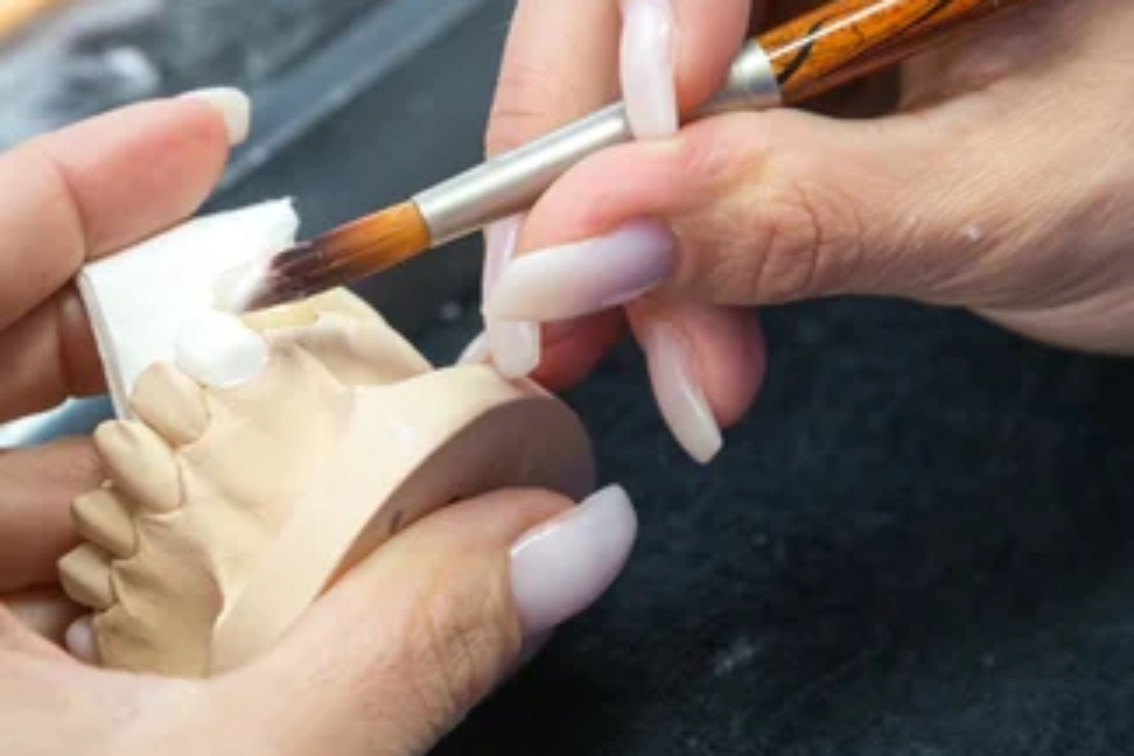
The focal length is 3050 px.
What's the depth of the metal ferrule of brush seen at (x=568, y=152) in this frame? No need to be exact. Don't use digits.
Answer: Three hundred twenty-nine millimetres
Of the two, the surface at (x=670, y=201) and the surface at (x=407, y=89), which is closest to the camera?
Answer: The surface at (x=670, y=201)
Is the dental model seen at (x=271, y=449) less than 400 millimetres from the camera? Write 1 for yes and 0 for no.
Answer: 1
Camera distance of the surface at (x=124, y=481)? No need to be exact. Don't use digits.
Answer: Three hundred twenty-eight millimetres
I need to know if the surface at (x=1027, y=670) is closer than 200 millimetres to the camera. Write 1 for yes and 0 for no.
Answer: 0
